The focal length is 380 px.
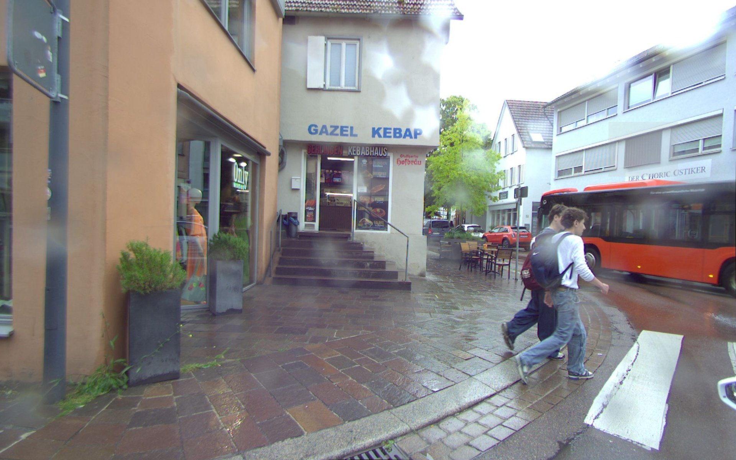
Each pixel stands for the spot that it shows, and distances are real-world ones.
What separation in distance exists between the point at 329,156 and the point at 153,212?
9.03 meters

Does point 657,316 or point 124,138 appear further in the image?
point 657,316

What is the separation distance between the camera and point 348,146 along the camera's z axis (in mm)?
10317

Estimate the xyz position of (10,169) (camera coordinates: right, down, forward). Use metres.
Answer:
(-3.06, -0.52, 3.20)

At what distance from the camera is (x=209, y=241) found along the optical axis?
570 cm

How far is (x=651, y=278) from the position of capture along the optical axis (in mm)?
10876

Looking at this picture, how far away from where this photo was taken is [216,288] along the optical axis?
18.6 feet

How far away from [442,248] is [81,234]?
13134 mm

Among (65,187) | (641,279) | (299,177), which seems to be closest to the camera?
(65,187)

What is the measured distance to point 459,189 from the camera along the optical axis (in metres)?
15.8

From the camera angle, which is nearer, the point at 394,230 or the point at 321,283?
the point at 321,283

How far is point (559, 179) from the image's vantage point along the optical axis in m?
23.5

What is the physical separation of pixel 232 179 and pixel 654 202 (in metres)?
11.6

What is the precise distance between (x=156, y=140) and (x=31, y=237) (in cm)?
140

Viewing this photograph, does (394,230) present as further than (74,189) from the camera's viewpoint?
Yes

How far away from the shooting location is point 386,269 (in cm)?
847

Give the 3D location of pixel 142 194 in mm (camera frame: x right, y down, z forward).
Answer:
(-2320, -372, 3840)

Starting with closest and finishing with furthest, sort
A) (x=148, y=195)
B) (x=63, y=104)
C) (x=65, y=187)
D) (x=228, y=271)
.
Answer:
(x=63, y=104) < (x=65, y=187) < (x=148, y=195) < (x=228, y=271)

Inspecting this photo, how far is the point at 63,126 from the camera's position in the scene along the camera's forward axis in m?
3.22

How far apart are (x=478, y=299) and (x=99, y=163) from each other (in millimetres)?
6277

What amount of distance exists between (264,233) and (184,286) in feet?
8.78

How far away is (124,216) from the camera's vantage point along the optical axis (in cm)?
354

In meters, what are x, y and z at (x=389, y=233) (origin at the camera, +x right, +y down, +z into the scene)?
(0.51, 0.01, 10.41)
